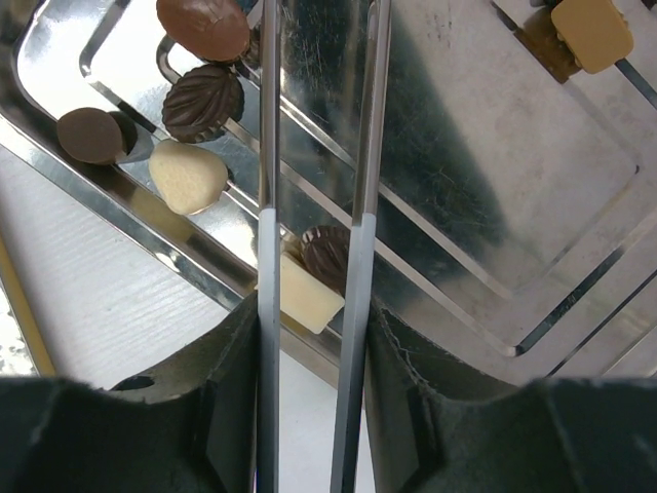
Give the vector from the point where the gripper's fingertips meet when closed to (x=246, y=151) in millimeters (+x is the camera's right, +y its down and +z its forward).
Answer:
(-30, -59, 43)

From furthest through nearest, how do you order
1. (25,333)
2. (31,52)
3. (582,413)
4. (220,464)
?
(25,333) > (31,52) > (220,464) > (582,413)

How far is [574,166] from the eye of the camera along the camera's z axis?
0.666 feet

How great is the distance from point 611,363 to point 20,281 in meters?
0.295

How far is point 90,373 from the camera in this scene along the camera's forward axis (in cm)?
21.7

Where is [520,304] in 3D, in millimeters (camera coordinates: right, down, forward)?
(94, 28, 219)

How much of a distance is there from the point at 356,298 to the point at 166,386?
0.190 feet

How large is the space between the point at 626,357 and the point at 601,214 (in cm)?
7.9

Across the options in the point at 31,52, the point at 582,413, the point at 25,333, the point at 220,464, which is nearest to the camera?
the point at 582,413

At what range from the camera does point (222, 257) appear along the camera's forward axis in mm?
202

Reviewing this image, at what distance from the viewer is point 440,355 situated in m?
0.091

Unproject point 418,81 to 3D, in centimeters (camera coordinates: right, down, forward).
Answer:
(3.8, -7.0, 18.9)

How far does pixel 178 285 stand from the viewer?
20.8 cm

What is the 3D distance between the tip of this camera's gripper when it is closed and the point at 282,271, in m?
0.046

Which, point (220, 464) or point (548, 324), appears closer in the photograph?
point (220, 464)

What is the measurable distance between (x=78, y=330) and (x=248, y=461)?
0.147 meters

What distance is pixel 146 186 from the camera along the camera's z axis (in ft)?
0.636

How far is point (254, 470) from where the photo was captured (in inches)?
4.51

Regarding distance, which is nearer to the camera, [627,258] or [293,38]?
[293,38]

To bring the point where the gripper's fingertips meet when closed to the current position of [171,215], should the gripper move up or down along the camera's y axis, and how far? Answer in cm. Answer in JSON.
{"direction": "up", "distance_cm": 3.1}

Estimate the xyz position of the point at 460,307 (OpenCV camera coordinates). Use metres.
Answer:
(0.064, 0.030, 0.217)

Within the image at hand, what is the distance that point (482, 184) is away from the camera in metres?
0.202

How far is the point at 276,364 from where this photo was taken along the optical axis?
0.392ft

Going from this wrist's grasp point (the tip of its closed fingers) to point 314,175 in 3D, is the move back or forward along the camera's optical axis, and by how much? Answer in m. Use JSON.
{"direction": "forward", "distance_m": 0.048}

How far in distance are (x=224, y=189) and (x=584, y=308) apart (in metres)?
0.184

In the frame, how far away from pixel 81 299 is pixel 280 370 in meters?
0.101
